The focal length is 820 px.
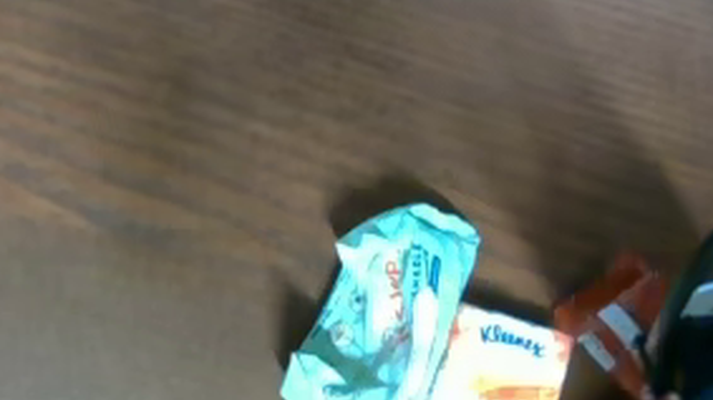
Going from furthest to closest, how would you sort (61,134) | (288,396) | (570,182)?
(570,182) > (61,134) > (288,396)

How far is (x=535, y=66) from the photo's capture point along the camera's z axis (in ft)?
1.334

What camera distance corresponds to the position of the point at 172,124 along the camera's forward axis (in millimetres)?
350

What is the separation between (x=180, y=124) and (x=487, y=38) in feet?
0.496

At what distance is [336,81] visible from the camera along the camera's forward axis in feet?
1.233

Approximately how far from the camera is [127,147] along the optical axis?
0.342 meters

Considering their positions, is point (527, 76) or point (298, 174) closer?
point (298, 174)

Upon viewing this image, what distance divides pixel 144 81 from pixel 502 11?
0.173 meters

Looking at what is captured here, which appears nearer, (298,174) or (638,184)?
(298,174)

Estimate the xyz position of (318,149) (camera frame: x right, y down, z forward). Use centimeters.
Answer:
(-1.8, -2.2, 36.7)

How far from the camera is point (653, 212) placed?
408mm

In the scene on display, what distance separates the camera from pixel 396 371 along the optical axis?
31.3 cm

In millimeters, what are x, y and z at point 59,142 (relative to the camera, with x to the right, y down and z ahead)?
(-125, -24, 334)

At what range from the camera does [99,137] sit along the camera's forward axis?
1.114ft

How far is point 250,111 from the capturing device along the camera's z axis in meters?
0.361

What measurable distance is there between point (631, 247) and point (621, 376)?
0.258 ft

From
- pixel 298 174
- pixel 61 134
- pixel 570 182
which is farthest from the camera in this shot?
pixel 570 182

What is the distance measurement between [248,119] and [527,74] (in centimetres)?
13.6

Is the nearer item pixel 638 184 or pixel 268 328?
pixel 268 328

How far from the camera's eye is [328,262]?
35.7 cm

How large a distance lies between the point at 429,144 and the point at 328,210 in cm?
5.7

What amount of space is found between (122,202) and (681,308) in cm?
21.6

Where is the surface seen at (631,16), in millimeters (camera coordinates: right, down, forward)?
(132, -88, 428)
